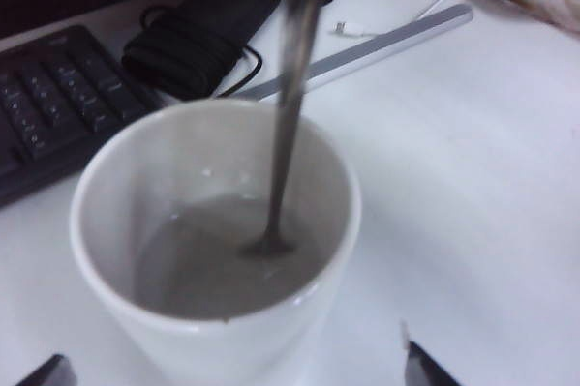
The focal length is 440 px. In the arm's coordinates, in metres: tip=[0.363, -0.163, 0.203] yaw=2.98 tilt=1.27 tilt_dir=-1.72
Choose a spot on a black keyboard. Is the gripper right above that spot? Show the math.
Black keyboard: pixel (28, 118)
Where the gripper would land: below the picture
Error right in the picture ≈ -0.157 m
Error up in the picture ≈ 0.189 m
Picture right, in the arm's axes = (cos(yaw), sin(yaw)) = (cos(2.98), sin(2.98)) = (-0.987, 0.161)
Picture up, in the arm's axes = (-sin(yaw), cos(yaw)) = (-0.161, -0.987)
Move = error right × picture right + error up × picture up = -0.157 × (-0.987, 0.161) + 0.189 × (-0.161, -0.987) = (0.125, -0.212) m
Target = tip + move = (0.363, -0.163) + (0.125, -0.212) = (0.488, -0.375) m
Distance to move = √(0.125² + (-0.212)²) = 0.246 m
Lined up (within 0.02 m)? 0.246 ≥ 0.02, so no
